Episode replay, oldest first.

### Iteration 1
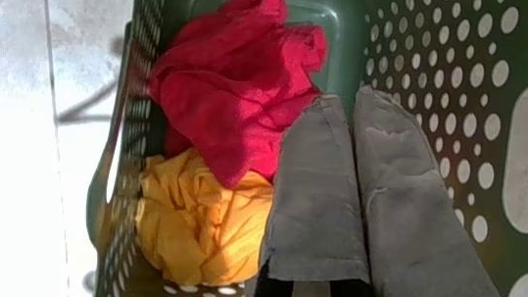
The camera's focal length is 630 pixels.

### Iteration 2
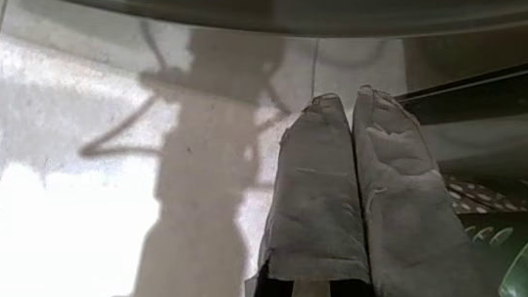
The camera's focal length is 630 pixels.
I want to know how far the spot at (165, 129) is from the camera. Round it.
70 cm.
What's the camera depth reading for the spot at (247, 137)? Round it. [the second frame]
71 cm.

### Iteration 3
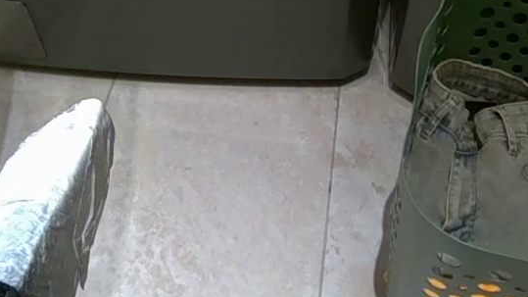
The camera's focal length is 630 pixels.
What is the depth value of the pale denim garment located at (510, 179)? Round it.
69 cm.
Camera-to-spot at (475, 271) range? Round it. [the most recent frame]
51 cm.
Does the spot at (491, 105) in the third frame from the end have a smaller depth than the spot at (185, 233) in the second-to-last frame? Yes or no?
Yes.
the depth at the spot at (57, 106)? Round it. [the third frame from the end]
68 cm.
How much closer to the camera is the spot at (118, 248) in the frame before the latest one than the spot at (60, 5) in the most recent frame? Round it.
17 cm.
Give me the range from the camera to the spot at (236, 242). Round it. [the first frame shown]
60 cm.
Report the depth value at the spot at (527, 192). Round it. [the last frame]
69 cm.
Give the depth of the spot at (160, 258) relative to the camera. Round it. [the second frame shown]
70 cm.
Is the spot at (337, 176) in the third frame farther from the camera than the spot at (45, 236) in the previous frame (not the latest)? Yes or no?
Yes.
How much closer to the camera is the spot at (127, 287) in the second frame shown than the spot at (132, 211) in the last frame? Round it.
17 cm.
